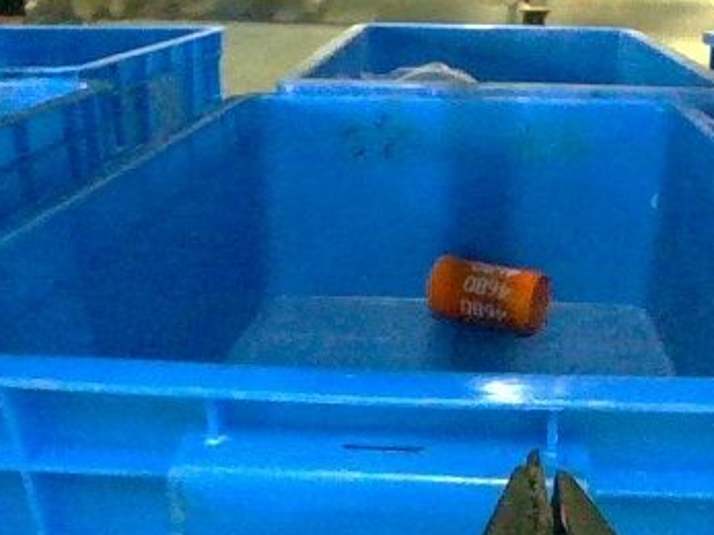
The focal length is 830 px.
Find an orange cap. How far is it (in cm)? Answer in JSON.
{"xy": [488, 295], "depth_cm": 57.0}
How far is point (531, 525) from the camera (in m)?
0.086
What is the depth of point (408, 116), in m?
0.585
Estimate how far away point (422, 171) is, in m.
0.599
